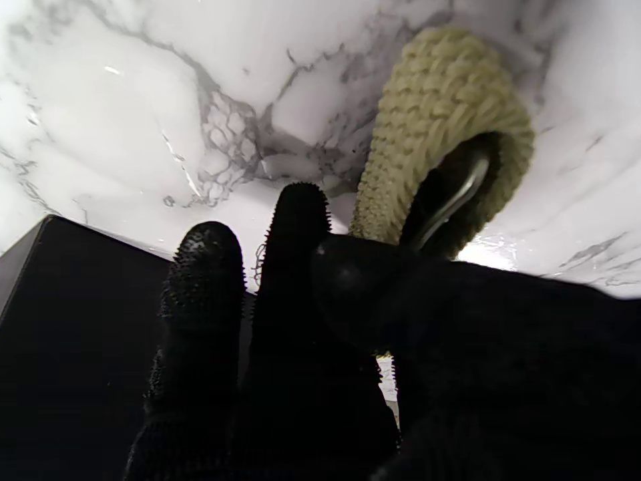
<question>Please report the distance between the lens and the metal buckle bar seen at (459, 194). In cm, please. Just the number.</question>
<answer>9.7</answer>
<question>Estimate the true distance between pixel (248, 196) and the metal buckle bar seen at (459, 194). In cm, please. Just the number.</question>
<answer>9.0</answer>
<question>In terms of distance to the camera, which is greater: pixel (556, 135) or pixel (248, 196)?</question>
<answer>pixel (248, 196)</answer>
<question>How far back from the lens is pixel (449, 250)? In cm, please. Just the number.</question>
<answer>11.2</answer>
<question>How far is pixel (220, 278) from me, looking through this camera? In cm, please. Just the number.</question>
<answer>9.8</answer>
<question>How far away does pixel (116, 119) sit from the point where this was shot? In cm, please. Just the number.</question>
<answer>12.3</answer>
<question>Of pixel (495, 264) and pixel (65, 137), which one is farther from the camera?</question>
<answer>pixel (495, 264)</answer>
<question>distance from pixel (556, 135) to pixel (220, 278)? In cm, please. Just the number.</question>
<answer>11.6</answer>
